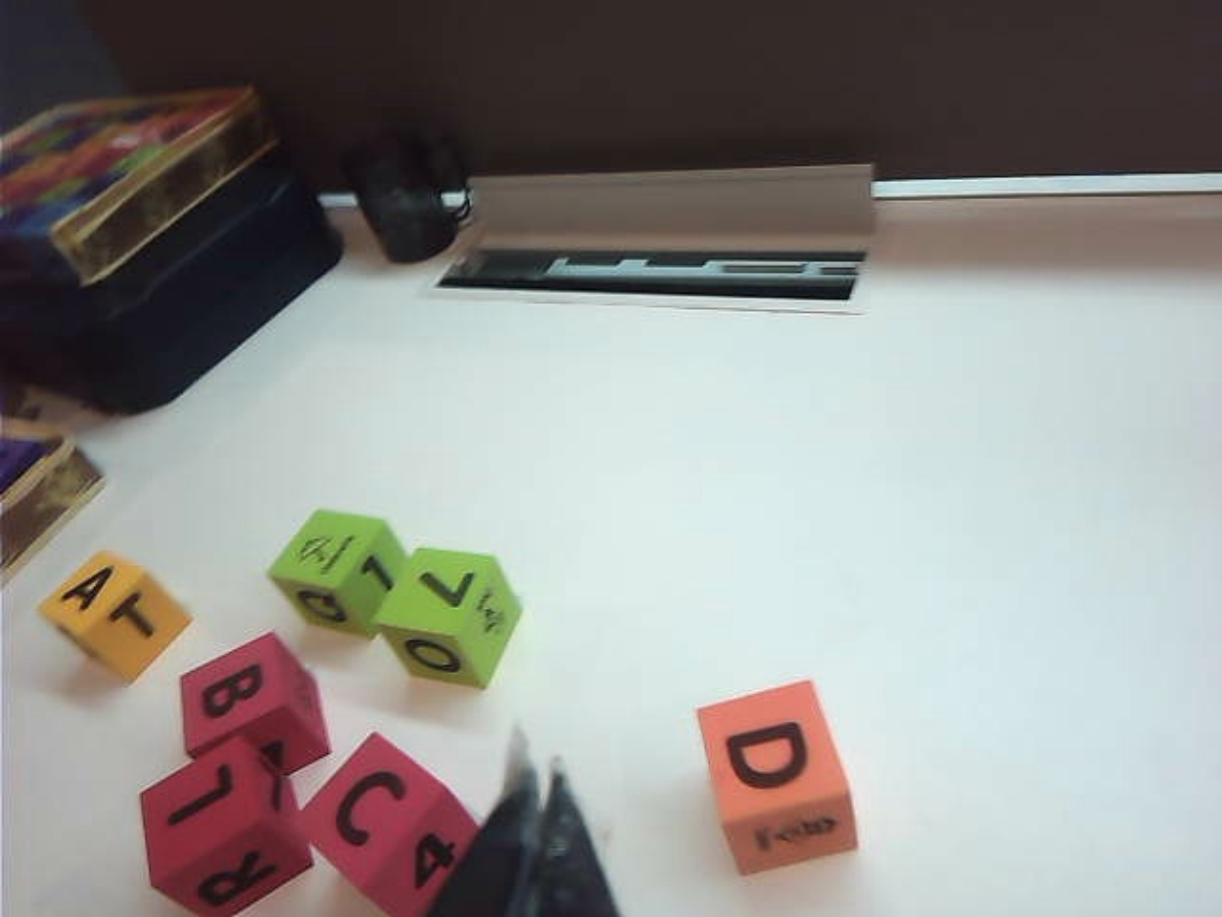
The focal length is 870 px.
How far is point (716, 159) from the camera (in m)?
0.732
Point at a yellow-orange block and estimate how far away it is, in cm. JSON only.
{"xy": [774, 763], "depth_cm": 34.4}
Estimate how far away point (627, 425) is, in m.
0.588
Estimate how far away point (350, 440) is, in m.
0.649
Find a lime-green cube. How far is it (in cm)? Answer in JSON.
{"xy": [447, 619], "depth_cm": 43.5}
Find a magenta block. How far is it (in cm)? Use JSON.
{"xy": [252, 692], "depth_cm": 43.1}
